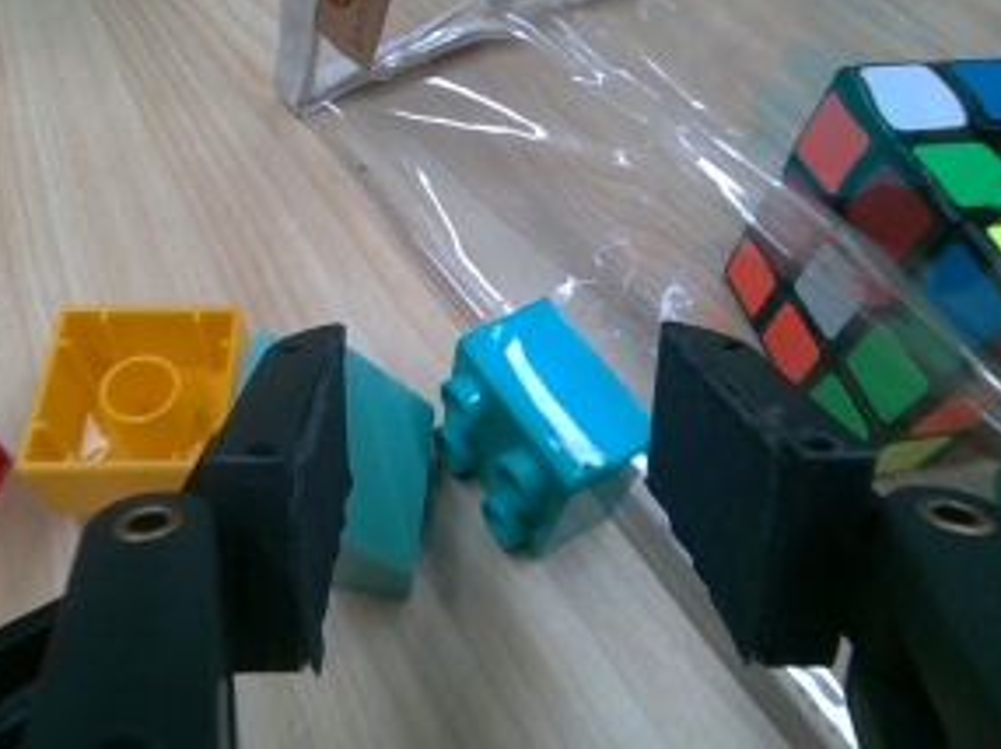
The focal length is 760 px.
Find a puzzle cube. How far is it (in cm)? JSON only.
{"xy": [981, 162], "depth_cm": 12.2}
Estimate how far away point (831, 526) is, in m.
0.069
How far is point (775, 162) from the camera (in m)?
0.205
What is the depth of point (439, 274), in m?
0.174
